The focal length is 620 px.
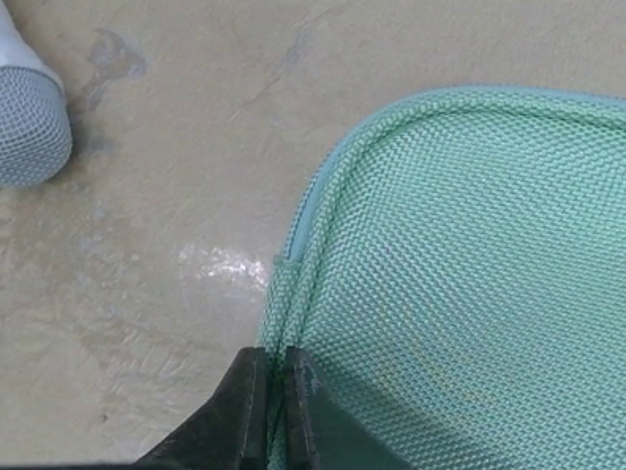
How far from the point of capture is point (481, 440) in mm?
167

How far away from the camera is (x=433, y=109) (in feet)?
0.639

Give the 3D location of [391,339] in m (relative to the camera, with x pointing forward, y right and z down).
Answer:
(0.178, 0.022, 0.030)

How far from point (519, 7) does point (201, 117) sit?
0.421 ft

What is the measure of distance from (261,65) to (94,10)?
87 mm

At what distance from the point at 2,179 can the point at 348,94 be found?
141 mm

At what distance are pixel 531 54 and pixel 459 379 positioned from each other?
4.99 inches

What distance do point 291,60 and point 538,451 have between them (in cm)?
17.1

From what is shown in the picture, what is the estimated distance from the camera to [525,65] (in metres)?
0.233

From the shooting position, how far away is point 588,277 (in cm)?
18.0

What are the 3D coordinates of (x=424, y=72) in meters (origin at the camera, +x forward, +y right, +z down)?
(0.241, 0.042, -0.061)

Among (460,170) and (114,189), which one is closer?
(460,170)

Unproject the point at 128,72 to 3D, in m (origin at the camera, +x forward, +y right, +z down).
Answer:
(0.272, -0.080, -0.070)

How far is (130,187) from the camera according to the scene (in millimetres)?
261

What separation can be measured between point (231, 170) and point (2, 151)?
0.087m

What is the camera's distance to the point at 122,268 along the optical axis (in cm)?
25.4

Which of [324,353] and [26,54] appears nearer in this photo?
[324,353]

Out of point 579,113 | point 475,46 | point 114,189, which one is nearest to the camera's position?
point 579,113

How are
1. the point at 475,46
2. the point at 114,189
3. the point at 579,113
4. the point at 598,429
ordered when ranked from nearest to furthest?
1. the point at 598,429
2. the point at 579,113
3. the point at 475,46
4. the point at 114,189

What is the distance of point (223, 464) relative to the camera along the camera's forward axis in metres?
0.077

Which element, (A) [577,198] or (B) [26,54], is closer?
(A) [577,198]

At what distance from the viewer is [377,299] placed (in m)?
0.181

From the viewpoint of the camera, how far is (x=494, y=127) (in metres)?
0.192
